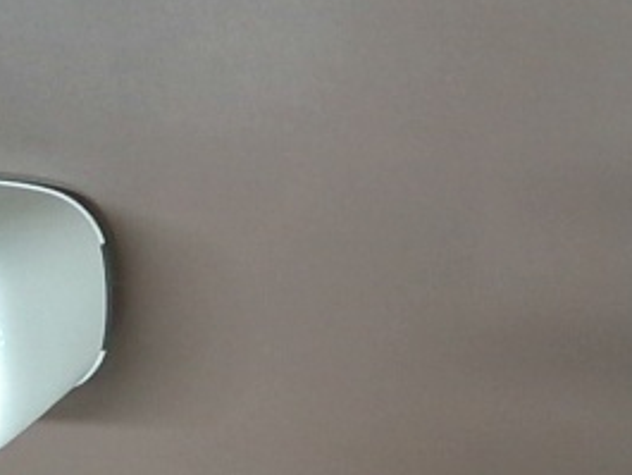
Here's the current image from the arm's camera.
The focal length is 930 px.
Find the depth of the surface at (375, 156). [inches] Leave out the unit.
22.8
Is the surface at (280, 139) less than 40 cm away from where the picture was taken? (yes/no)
no
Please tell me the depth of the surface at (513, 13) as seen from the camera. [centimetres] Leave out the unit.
55.5
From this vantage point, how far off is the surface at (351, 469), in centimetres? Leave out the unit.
61.6
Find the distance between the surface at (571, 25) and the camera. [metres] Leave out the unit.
0.553
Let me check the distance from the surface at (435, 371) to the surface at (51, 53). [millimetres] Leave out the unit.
313
